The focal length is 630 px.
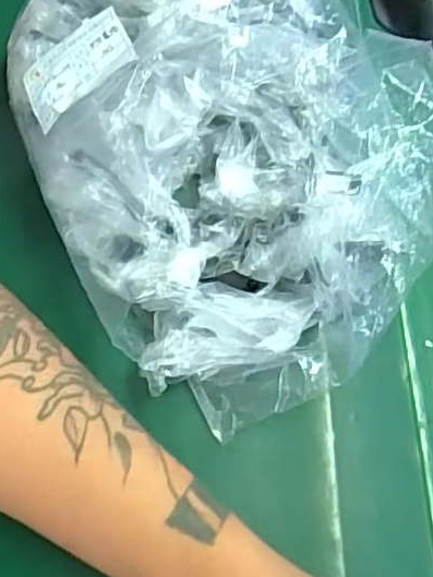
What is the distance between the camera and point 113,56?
33.1 centimetres

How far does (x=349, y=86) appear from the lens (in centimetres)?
34.9

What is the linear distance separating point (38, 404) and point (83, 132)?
0.500 ft

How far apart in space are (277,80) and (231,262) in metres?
0.119

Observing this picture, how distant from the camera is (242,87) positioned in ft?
1.248

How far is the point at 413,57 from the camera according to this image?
0.347 meters

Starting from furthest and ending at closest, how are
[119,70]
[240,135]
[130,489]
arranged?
[240,135], [119,70], [130,489]

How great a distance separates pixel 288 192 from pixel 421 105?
89 millimetres

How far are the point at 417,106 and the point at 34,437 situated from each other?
0.870 ft

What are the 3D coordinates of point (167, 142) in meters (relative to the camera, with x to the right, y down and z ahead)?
(-0.028, -0.083, 0.345)

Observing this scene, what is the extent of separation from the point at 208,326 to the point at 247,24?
17.8cm

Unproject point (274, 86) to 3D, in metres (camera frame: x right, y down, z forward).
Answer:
(0.037, -0.128, 0.385)

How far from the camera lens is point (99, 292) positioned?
0.365 metres

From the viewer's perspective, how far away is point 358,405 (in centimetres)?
36.7

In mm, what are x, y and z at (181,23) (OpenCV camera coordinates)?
(-19, -148, 334)

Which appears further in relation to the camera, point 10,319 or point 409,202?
point 409,202

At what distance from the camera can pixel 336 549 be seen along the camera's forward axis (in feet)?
1.137

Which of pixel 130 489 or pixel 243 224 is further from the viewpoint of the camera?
pixel 243 224

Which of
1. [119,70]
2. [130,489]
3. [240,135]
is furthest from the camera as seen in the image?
[240,135]

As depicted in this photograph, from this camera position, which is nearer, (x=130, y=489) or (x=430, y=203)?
(x=130, y=489)

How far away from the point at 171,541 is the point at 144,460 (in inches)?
1.37

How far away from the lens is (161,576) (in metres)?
0.286

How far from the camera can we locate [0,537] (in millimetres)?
324
